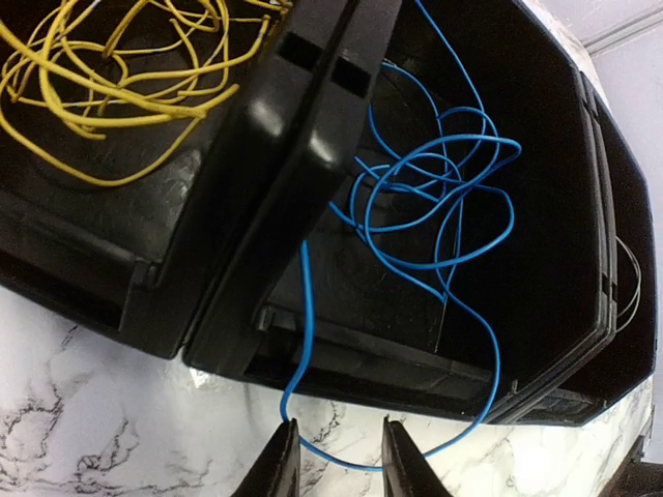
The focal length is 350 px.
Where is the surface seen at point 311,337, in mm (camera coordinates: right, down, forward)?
(-6, 19, 80)

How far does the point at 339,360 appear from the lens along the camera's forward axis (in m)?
0.087

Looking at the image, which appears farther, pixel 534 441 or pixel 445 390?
pixel 534 441

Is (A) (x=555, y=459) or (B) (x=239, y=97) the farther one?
(A) (x=555, y=459)

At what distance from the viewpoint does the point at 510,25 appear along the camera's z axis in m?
0.127

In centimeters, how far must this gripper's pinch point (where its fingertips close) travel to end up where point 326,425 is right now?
3.6

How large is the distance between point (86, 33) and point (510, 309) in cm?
20.6

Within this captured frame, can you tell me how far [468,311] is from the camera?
0.144 metres

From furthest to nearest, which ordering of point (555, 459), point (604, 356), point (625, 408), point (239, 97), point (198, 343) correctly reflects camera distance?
point (625, 408) > point (555, 459) > point (604, 356) > point (198, 343) > point (239, 97)

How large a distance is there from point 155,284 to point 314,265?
2.92 inches

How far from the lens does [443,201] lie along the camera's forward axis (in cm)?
16.4

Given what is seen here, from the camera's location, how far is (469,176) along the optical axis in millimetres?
182

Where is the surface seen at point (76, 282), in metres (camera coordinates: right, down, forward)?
(-0.060, 0.006, 0.065)

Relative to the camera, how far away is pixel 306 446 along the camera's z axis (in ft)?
0.381

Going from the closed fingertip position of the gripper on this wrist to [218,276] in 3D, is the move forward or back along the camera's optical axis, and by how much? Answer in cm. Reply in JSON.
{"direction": "back", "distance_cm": 3.1}

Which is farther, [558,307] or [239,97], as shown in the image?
[558,307]

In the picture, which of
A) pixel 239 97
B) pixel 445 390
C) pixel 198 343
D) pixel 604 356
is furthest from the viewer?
pixel 604 356

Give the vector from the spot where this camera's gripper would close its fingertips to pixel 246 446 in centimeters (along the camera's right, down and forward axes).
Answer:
(-3.4, 1.5, 1.7)

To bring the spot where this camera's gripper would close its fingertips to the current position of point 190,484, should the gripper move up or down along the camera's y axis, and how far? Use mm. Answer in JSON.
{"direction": "down", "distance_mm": 27}

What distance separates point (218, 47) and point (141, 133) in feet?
0.166

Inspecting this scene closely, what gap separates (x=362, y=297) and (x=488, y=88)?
13.5 centimetres

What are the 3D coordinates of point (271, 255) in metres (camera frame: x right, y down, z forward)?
(-0.011, 0.000, 0.060)

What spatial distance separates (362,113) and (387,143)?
0.364 ft

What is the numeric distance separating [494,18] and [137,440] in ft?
0.735

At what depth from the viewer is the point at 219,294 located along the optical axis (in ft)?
0.209

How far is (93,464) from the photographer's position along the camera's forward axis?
0.270 ft

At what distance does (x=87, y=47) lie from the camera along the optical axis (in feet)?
0.304
